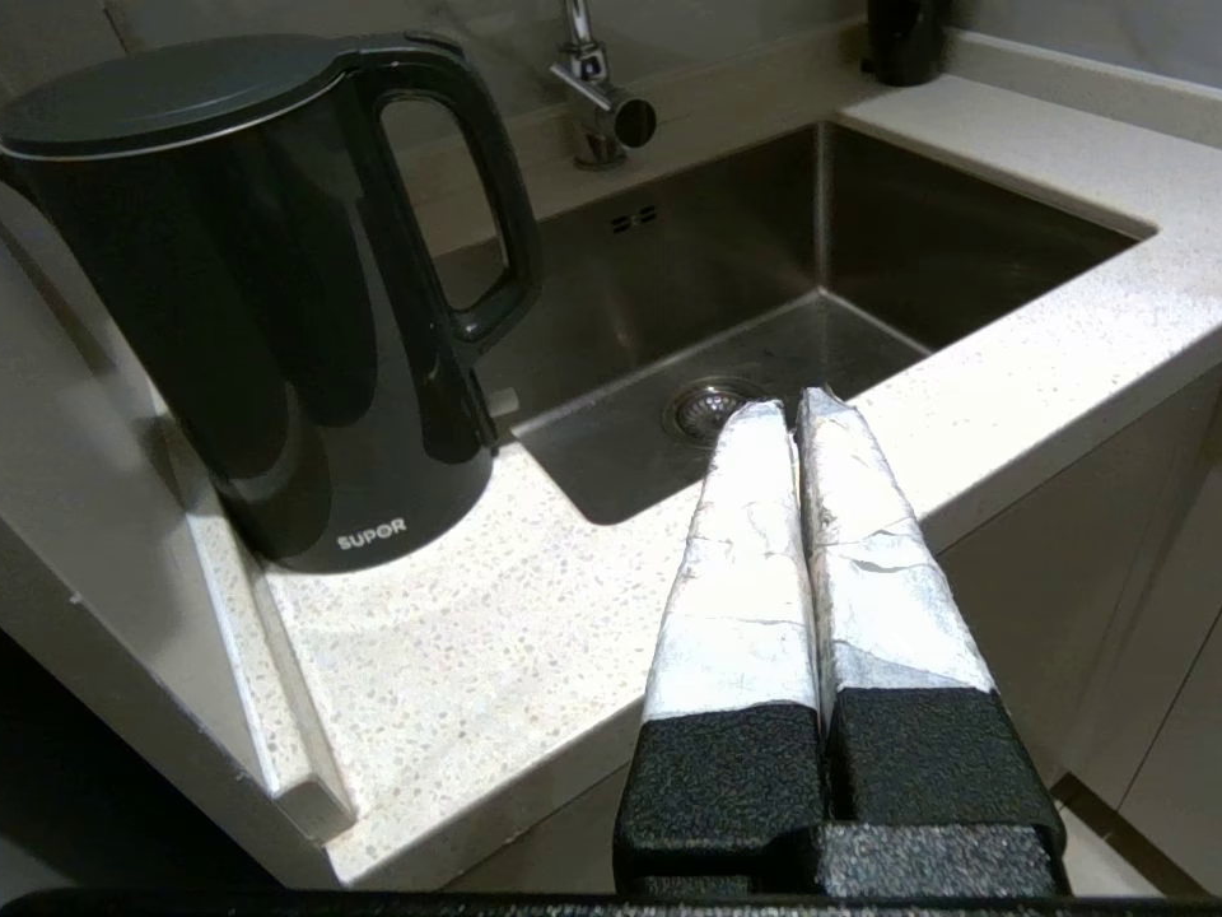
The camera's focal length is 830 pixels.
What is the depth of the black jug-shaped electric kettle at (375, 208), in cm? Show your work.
Actual size ≈ 19.3 cm
Edge pixels: (149, 374), (501, 117)
Size in pixels = sqrt((501 - 149)^2 + (374 - 117)^2) = 436 px
Distance from the camera = focal length * actual size / size in pixels = 830 * 19.3 / 436 = 36.7 cm
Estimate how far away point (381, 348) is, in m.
0.384
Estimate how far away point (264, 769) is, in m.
0.299
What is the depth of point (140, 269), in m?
0.321
